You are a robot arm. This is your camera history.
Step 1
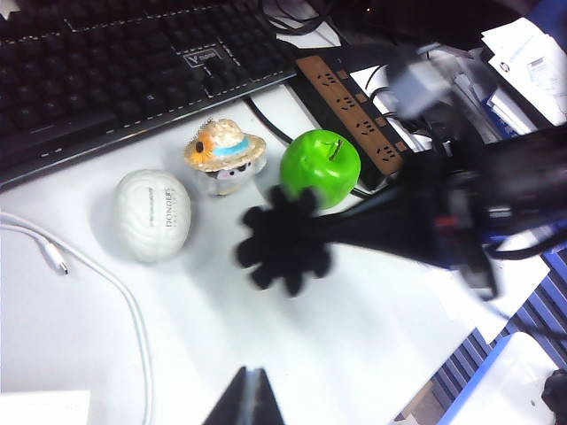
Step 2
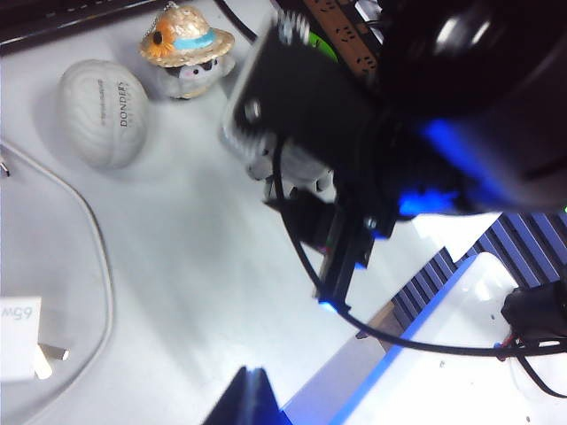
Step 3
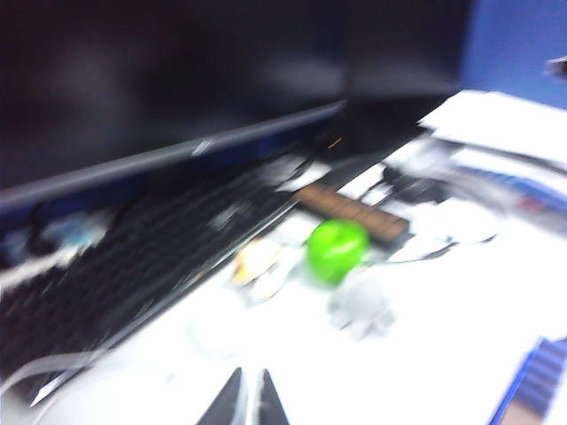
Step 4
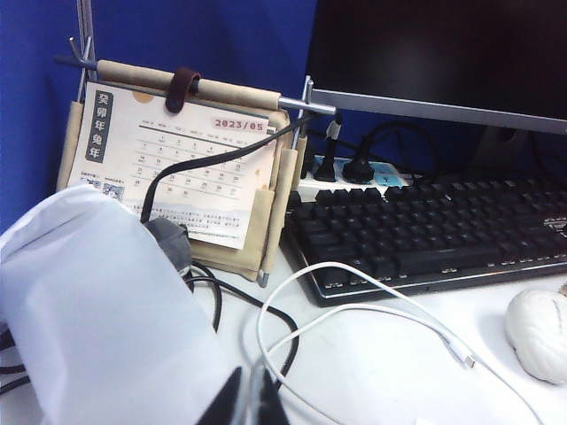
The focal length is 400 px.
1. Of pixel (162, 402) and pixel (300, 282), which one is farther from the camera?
Pixel (300, 282).
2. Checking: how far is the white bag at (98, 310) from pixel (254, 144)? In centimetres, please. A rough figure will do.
Approx. 15 centimetres.
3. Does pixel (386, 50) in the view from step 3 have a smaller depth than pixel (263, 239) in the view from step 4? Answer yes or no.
No.
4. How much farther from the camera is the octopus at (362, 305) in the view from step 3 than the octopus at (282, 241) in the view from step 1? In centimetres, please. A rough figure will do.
16 centimetres.
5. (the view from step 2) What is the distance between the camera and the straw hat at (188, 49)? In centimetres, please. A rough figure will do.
Approx. 31 centimetres.
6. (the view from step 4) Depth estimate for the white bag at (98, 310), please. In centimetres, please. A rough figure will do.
Approx. 24 centimetres.
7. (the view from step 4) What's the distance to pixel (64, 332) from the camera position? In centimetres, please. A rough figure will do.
Approx. 22 centimetres.
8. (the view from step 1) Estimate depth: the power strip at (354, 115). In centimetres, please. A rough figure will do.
Approx. 50 centimetres.
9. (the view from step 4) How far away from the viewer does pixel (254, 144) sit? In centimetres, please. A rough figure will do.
Approx. 30 centimetres.
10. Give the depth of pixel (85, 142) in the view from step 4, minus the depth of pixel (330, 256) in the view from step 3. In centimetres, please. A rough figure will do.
-14 centimetres.
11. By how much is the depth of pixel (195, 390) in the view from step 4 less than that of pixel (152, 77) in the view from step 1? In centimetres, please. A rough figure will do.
16 centimetres.
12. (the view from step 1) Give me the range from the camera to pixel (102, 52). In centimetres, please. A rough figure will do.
Approx. 36 centimetres.
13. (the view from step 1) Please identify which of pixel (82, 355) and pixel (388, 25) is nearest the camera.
Pixel (82, 355).
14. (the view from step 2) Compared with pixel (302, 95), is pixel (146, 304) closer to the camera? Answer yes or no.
No.
